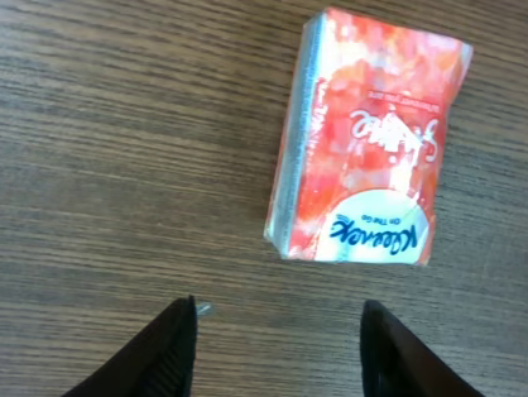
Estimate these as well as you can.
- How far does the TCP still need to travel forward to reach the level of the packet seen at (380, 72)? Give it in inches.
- Approximately 1.8 inches.
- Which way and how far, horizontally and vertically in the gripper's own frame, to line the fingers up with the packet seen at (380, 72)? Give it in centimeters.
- Go 2.9 centimeters to the right and 4.7 centimeters up.
